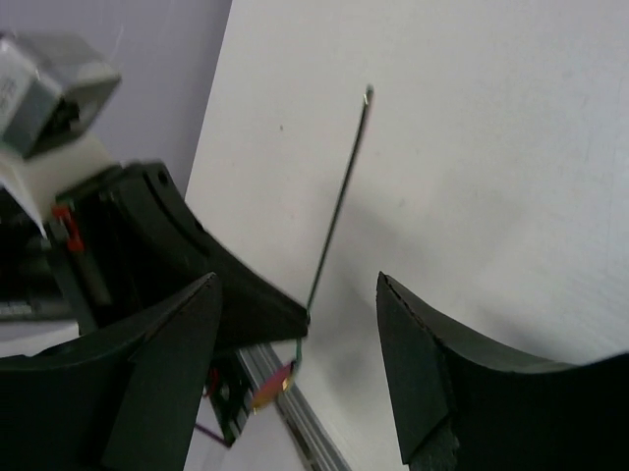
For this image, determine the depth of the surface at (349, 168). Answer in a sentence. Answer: I'd say 32.4cm.
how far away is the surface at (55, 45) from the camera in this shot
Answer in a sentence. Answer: I'd say 14.3cm.
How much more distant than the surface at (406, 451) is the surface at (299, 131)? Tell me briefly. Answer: 29.3cm behind.
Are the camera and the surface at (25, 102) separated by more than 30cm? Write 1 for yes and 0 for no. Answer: 0
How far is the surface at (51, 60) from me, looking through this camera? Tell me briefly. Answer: 13.7cm.
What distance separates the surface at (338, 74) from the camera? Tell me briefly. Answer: About 35.0cm from the camera.
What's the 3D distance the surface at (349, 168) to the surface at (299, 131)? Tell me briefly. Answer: 9.8cm
